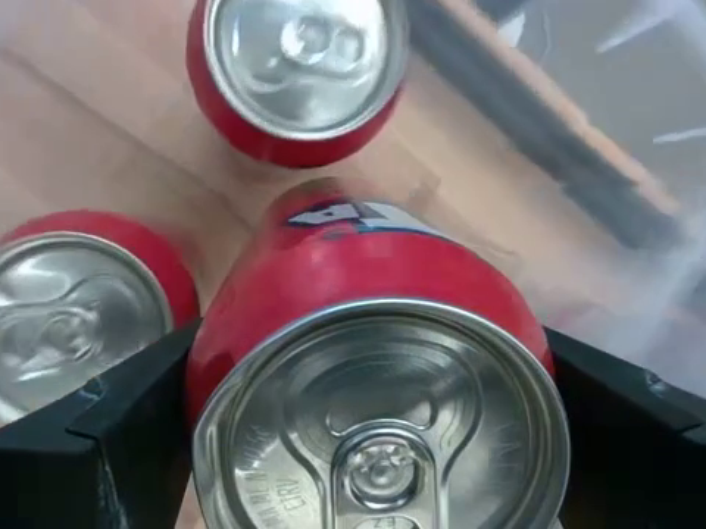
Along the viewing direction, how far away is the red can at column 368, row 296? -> It's roughly 69 mm from the lens.
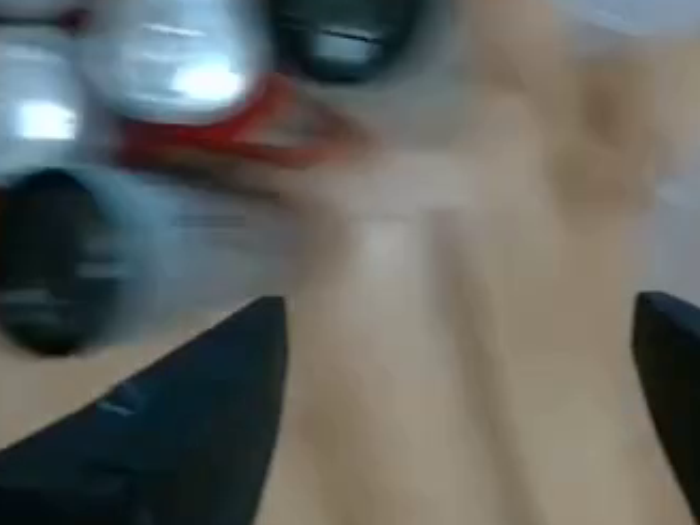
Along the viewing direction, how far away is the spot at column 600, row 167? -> It's roughly 316 mm from the lens.
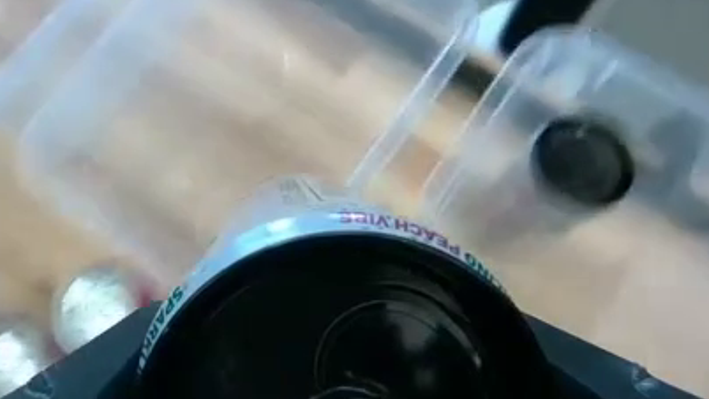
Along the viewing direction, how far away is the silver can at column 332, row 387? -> It's roughly 76 mm from the lens.
